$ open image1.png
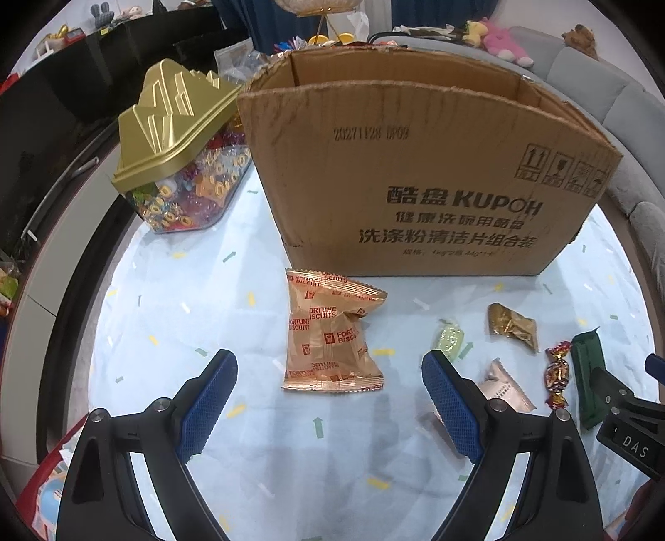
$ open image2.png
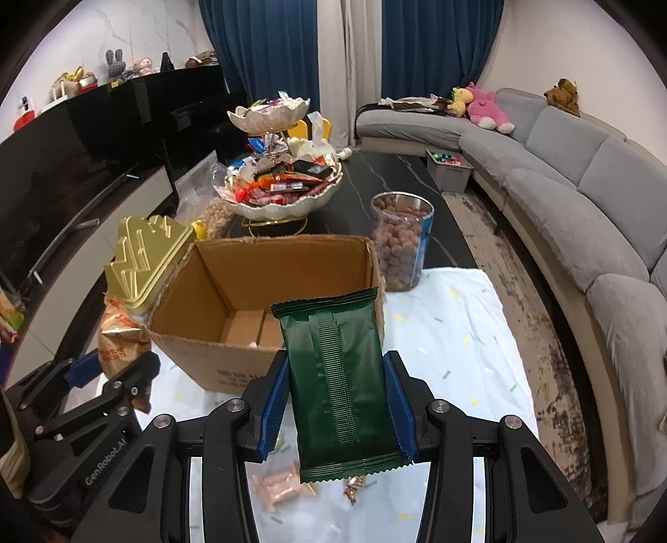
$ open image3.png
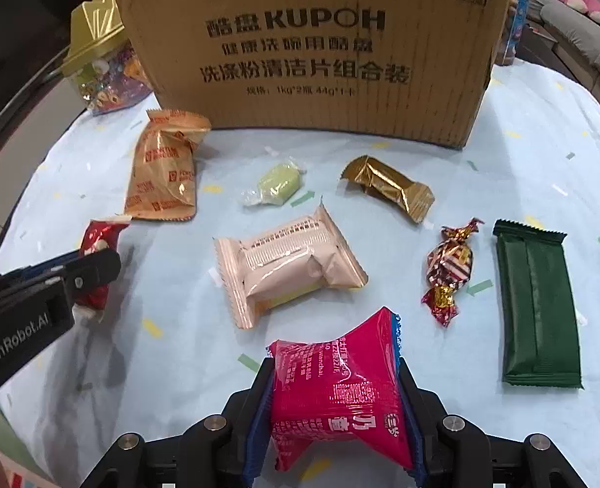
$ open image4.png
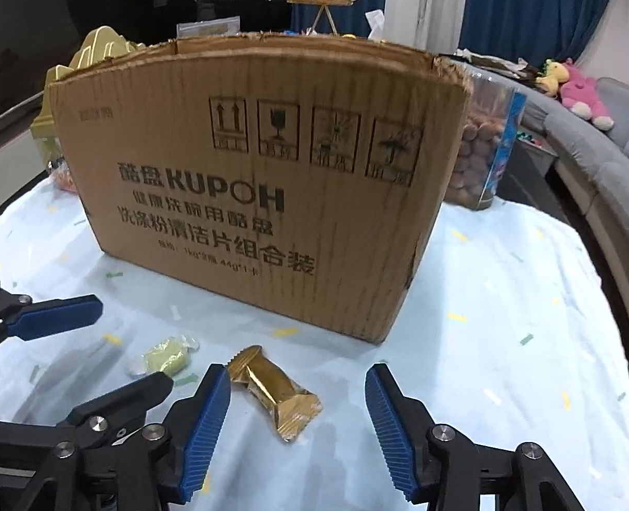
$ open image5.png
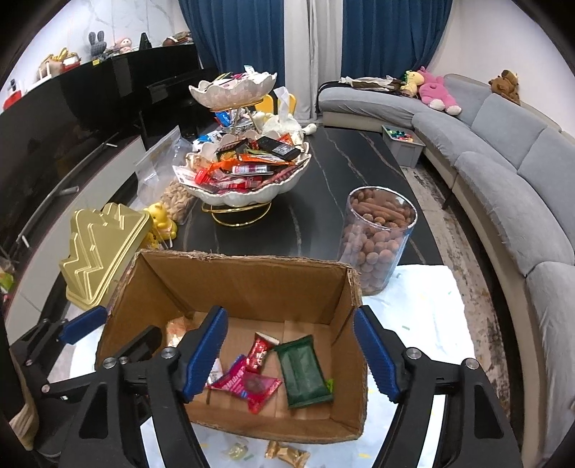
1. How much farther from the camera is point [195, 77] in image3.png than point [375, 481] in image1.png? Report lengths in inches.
2.1 in
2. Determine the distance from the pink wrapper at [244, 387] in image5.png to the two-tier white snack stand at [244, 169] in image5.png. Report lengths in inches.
13.6 in
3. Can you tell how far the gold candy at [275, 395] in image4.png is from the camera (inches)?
5.8 in
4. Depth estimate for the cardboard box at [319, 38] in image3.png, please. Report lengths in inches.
5.6 in
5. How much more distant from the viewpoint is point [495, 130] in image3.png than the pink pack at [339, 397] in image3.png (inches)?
4.6 in
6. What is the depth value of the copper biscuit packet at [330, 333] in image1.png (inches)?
5.9 in
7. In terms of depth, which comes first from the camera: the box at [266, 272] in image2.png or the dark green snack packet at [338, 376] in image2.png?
The dark green snack packet
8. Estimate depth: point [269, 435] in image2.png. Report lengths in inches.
2.7 in
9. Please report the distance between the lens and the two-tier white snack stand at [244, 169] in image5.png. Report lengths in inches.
15.0 in
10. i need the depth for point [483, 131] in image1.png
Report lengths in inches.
3.4 in
